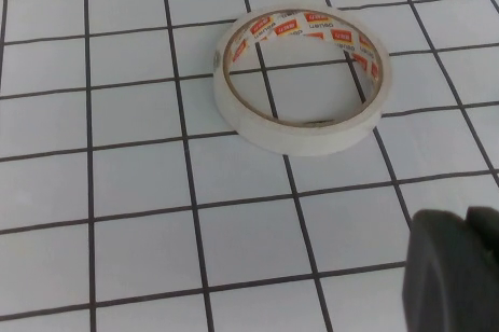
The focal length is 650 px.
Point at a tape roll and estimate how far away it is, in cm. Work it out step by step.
Position in the image: (328, 137)
Edge pixels: (213, 80), (390, 80)
Size in the image = 390 - 213 = 177 px
Real size ≈ 9.4 cm
Distance from the camera = focal length * real size / size in the image = 650 * 9.4 / 177 = 34.5 cm
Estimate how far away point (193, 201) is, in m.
0.324
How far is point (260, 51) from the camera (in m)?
0.389
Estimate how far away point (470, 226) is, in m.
0.104
